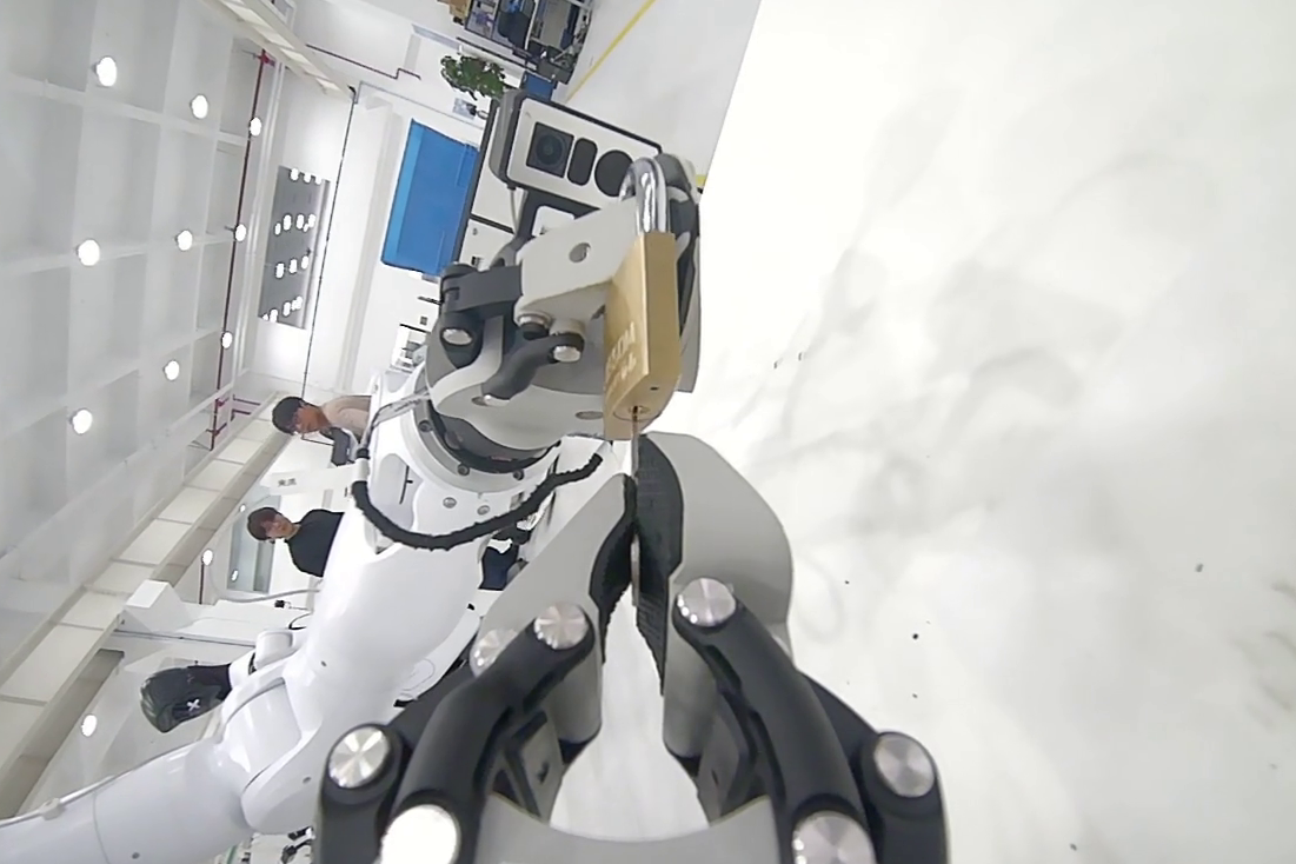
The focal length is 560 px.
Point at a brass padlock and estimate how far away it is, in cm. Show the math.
Location: (640, 381)
Edges: (642, 233), (642, 426)
Apparent size = 426 − 233 = 193 px
Physical size ≈ 4.2 cm
Distance = focal length × physical size ÷ apparent size = 560 × 4.2 ÷ 193 = 12.2 cm
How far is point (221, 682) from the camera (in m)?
1.73
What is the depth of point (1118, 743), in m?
0.15
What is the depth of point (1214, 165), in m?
0.15
